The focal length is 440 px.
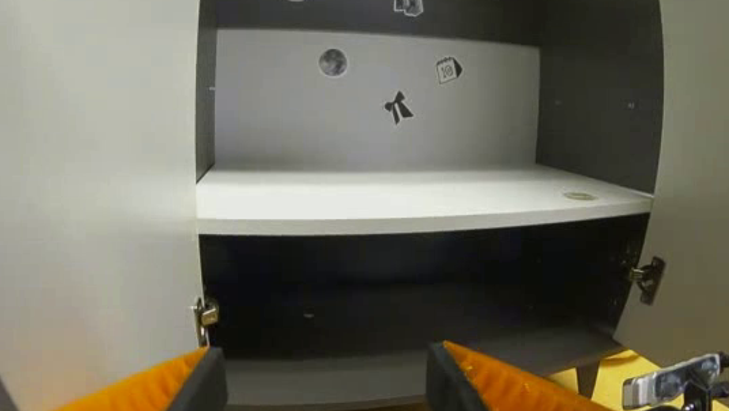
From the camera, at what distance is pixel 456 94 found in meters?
0.607

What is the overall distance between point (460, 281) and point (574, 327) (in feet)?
0.637

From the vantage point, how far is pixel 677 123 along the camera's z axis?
36.2 centimetres

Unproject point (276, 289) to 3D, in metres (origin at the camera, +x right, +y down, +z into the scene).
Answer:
(-0.116, 0.130, 0.571)

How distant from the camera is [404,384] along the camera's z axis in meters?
0.386

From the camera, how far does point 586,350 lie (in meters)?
0.426

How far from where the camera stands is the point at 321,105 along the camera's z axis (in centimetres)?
57.8

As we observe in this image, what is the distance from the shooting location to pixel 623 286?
1.460 ft

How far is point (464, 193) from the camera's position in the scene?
1.433ft

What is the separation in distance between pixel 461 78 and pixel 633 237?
1.143ft

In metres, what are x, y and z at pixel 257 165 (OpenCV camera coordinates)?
(-0.148, -0.062, 0.588)

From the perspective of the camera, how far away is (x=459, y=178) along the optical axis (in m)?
0.528

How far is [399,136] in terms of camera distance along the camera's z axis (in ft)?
2.010

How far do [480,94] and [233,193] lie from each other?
15.97 inches

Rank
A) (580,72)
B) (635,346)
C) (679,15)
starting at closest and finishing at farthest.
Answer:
(679,15), (635,346), (580,72)

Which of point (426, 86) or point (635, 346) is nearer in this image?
point (635, 346)

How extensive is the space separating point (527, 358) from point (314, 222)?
0.958 ft

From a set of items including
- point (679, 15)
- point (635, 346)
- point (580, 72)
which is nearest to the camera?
point (679, 15)

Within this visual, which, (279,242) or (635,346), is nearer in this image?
(635,346)

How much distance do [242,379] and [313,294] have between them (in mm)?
203

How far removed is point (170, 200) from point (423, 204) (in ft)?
0.741

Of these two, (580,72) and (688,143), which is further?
(580,72)

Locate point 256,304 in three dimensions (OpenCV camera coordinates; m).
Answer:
(-0.133, 0.144, 0.526)
